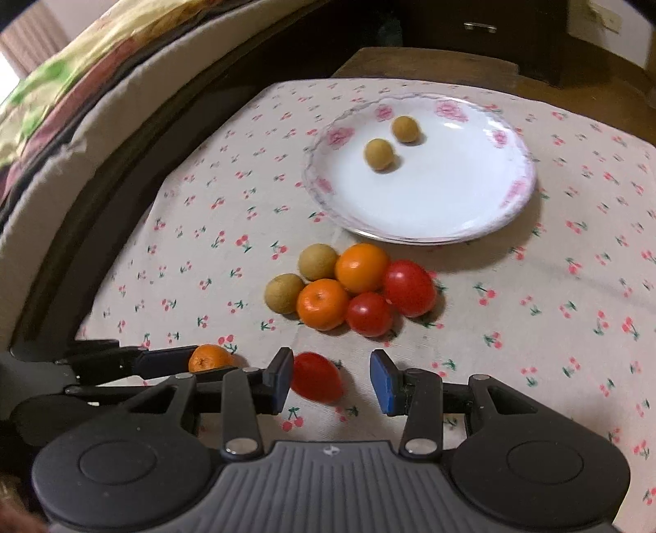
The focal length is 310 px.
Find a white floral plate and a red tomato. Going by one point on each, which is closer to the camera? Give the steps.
White floral plate: at (456, 185), depth ≈ 22.8 cm
Red tomato: at (408, 287), depth ≈ 18.0 cm
Comparison: 18.0 < 22.8
Answer: red tomato
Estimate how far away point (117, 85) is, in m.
0.248
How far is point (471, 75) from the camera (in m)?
0.329
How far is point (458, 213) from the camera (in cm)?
21.5
